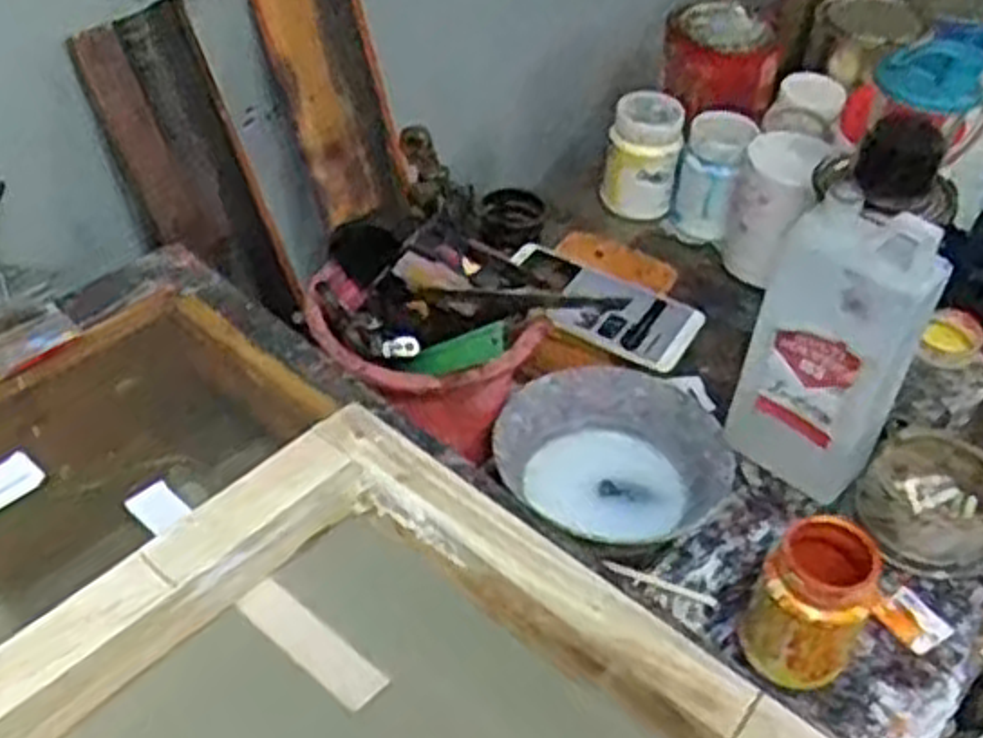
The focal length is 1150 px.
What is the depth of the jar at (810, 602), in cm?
69.3
